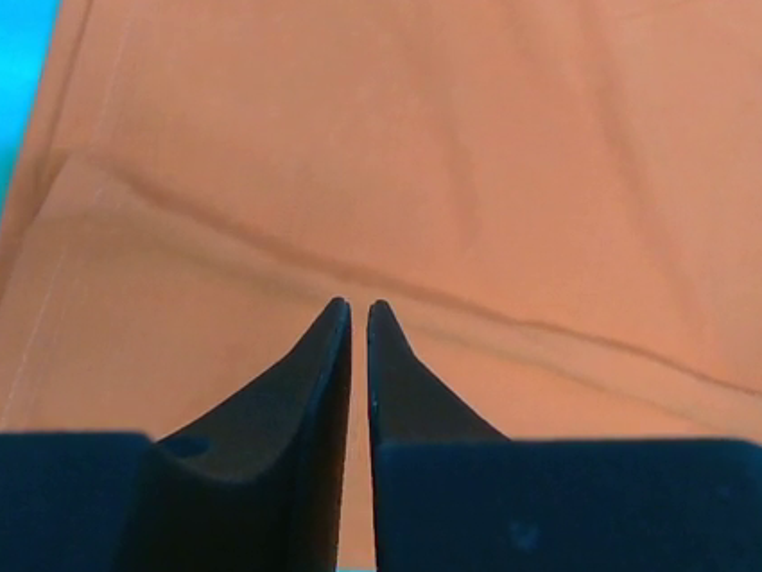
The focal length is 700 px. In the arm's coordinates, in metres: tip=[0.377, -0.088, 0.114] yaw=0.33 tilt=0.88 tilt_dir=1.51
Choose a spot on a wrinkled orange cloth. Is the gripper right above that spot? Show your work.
Wrinkled orange cloth: pixel (538, 67)
Going straight down, the gripper lands at: (248, 262)
Error right in the picture ≈ 0.116 m
Error up in the picture ≈ 0.070 m
Picture right, in the arm's axes = (cos(yaw), sin(yaw)) = (cos(0.33), sin(0.33)) = (0.946, 0.324)
Picture up, in the arm's axes = (-sin(yaw), cos(yaw)) = (-0.324, 0.946)
Move = error right × picture right + error up × picture up = 0.116 × (0.946, 0.324) + 0.070 × (-0.324, 0.946) = (0.087, 0.104) m
Target = tip + move = (0.377, -0.088) + (0.087, 0.104) = (0.464, 0.016) m
Length of the move = √(0.087² + 0.104²) = 0.136 m
Lined up (within 0.02 m)? 0.136 ≥ 0.02, so no
